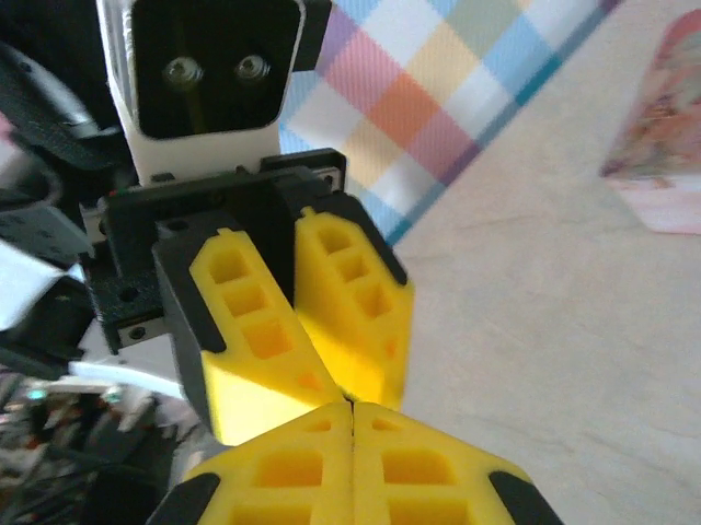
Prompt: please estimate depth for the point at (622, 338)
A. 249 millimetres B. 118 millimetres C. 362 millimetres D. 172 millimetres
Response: C. 362 millimetres

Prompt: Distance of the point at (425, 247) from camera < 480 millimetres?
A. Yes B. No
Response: B. No

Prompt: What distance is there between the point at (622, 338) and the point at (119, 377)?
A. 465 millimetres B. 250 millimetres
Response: A. 465 millimetres

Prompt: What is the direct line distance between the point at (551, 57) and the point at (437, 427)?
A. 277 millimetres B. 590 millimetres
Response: B. 590 millimetres

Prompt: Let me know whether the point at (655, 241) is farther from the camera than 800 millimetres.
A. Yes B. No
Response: B. No

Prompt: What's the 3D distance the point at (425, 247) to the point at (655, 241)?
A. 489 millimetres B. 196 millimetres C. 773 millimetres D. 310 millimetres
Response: D. 310 millimetres

